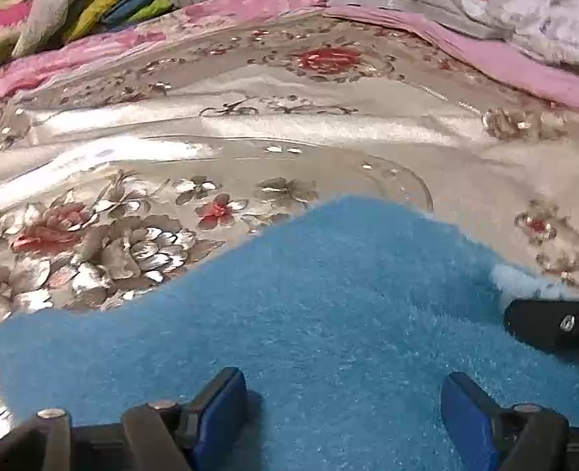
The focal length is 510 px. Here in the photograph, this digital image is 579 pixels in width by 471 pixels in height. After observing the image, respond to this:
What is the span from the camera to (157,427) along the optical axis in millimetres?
94

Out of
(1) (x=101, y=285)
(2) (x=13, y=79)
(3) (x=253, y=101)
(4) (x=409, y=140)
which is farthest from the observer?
(2) (x=13, y=79)

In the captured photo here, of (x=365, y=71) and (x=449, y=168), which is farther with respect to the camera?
(x=365, y=71)

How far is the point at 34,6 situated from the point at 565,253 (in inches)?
62.25

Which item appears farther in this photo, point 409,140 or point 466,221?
point 409,140

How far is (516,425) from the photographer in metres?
0.095

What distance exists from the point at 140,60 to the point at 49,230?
448 mm

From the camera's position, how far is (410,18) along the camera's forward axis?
0.719 meters

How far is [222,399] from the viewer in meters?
0.122

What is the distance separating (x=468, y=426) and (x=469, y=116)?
0.461 meters

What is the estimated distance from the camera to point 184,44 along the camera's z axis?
78.5 cm

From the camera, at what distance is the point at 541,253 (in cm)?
30.1

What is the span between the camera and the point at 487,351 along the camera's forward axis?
0.166 meters

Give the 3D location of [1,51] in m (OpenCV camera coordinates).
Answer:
(-0.881, -0.560, 1.285)

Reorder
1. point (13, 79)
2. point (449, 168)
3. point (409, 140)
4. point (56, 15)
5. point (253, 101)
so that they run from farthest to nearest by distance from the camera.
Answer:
point (56, 15), point (13, 79), point (253, 101), point (409, 140), point (449, 168)

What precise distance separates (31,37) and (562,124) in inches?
56.14

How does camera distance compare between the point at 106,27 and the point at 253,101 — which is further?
the point at 106,27

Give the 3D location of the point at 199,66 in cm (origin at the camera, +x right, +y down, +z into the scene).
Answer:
(-13.2, -24.1, 69.1)

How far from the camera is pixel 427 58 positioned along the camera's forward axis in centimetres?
66.5

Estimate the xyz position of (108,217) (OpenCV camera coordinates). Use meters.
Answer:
(-0.153, -0.017, 0.409)

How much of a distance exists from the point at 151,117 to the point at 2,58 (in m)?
1.115

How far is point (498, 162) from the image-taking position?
1.378 feet

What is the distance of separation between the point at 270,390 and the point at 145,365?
0.045 meters
